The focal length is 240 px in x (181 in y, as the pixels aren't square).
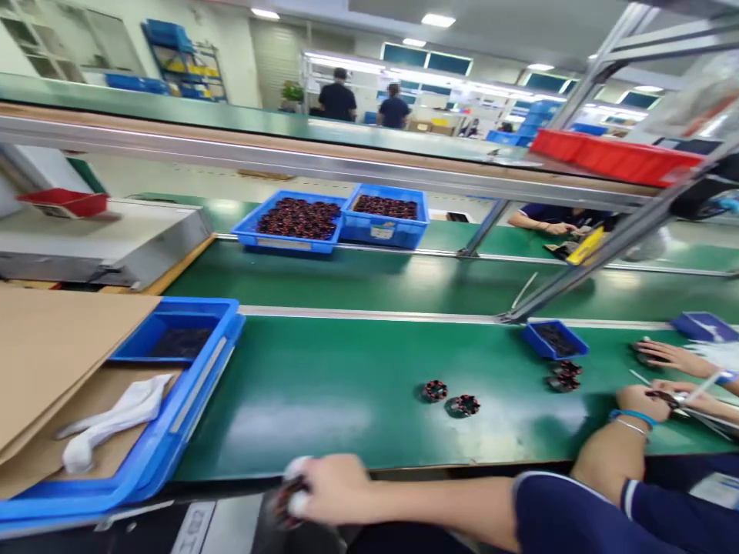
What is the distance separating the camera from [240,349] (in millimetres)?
561

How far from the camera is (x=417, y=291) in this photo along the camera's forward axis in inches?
34.21

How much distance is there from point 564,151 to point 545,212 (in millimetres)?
1056

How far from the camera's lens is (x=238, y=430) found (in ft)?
1.423

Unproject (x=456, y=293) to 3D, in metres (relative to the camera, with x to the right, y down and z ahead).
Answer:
(0.323, 0.084, 0.886)

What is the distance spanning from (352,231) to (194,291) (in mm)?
611

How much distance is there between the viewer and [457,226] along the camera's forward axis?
1.610m

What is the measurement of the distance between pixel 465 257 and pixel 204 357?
998mm

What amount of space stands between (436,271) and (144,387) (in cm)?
87.0

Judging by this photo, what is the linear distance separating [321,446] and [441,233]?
152.1cm

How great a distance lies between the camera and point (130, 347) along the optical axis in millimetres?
432

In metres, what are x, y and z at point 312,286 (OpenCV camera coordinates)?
(-0.191, 0.042, 0.823)

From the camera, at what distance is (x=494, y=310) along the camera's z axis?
0.865 metres

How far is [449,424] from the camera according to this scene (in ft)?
1.648

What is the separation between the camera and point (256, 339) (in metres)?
0.573

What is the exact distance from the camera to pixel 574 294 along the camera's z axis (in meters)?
1.155

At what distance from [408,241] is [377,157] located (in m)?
0.680

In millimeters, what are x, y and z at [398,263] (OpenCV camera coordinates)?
(122, -75, 1001)
